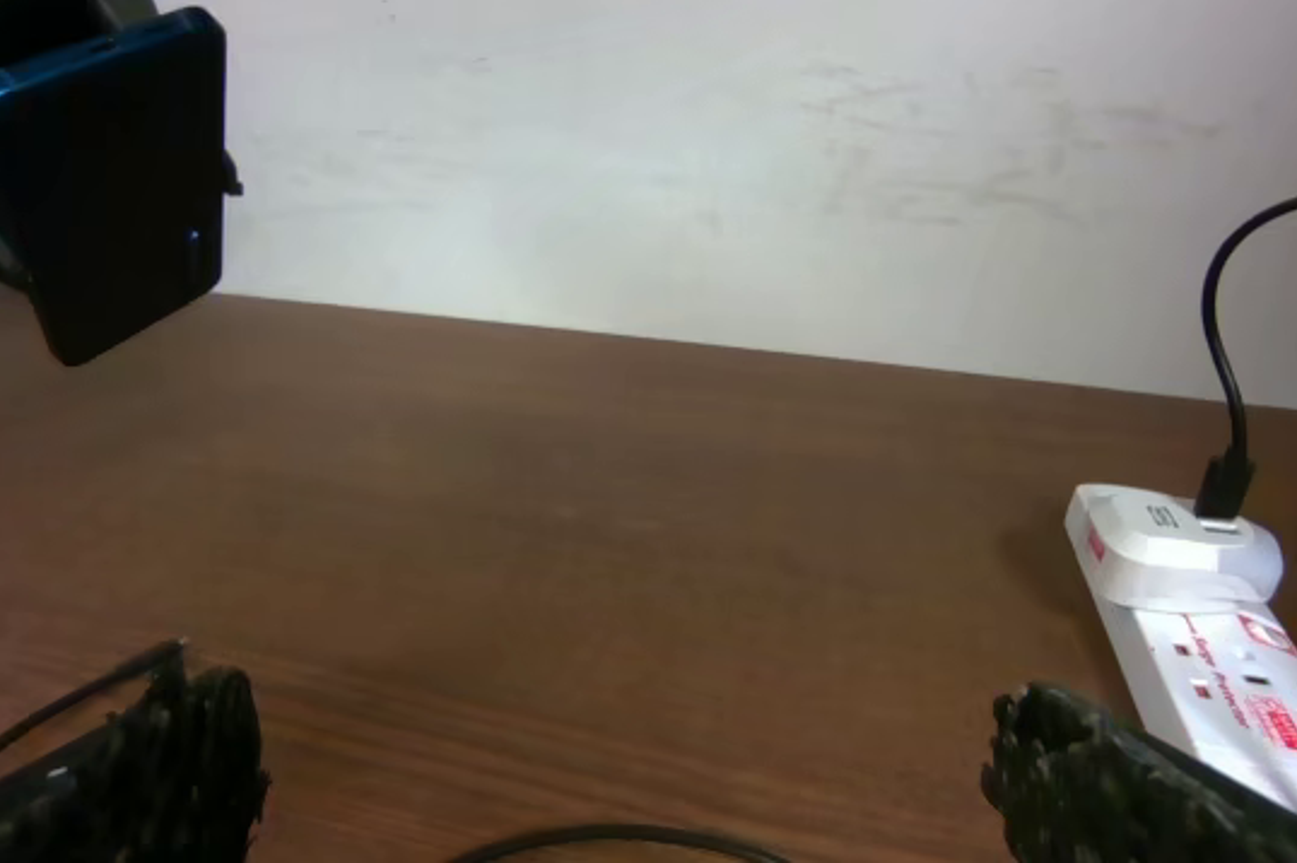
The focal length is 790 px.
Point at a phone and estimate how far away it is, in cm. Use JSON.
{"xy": [92, 124], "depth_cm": 22.5}
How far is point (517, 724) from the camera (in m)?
0.30
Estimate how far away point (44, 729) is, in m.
0.29
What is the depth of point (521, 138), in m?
0.59
